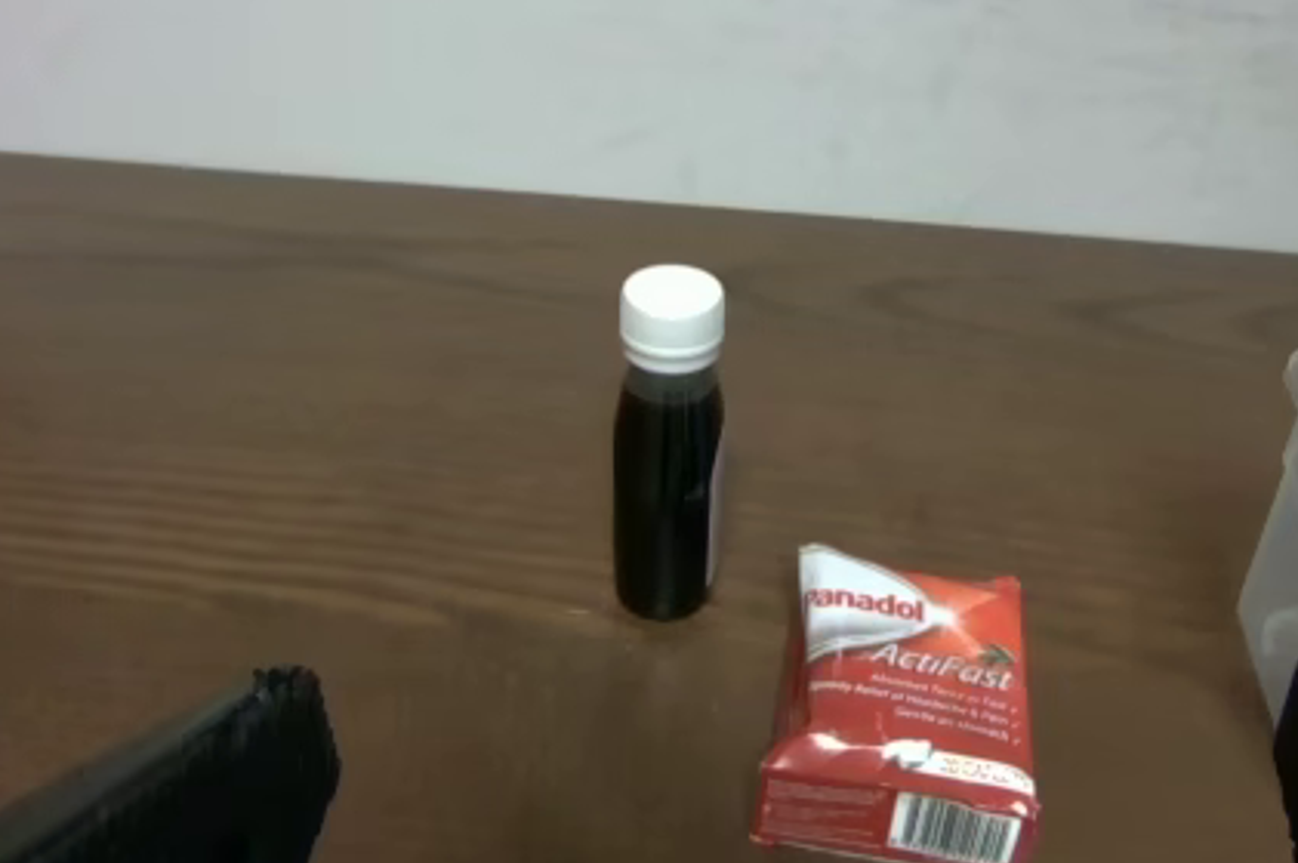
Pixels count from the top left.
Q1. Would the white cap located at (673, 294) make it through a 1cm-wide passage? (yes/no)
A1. No

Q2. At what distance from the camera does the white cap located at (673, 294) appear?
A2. Roughly 11.1in

